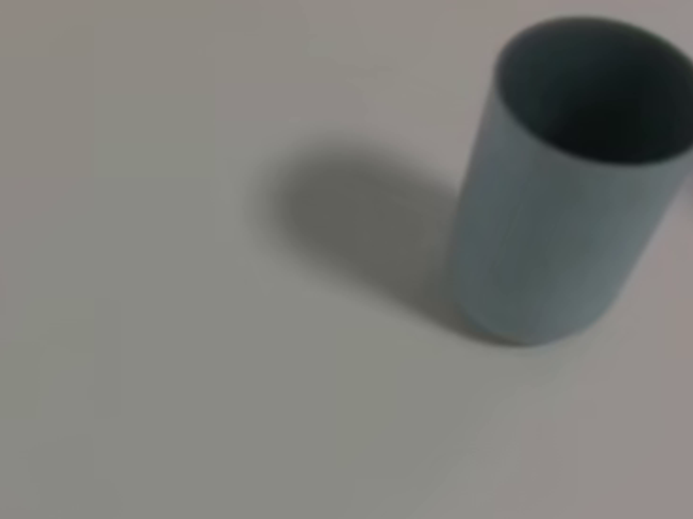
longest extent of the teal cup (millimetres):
103
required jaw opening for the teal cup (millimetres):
58
